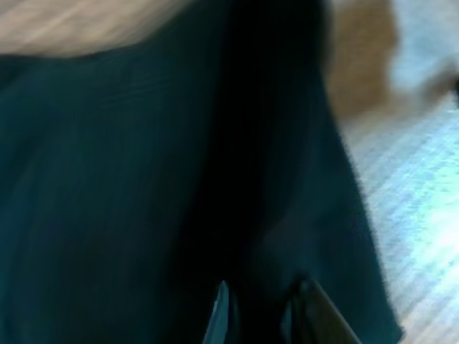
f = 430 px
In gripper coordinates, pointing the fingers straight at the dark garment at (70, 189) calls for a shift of 8.0 cm left and 2.5 cm down.
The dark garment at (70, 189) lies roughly 11.6 cm from the fingertips.
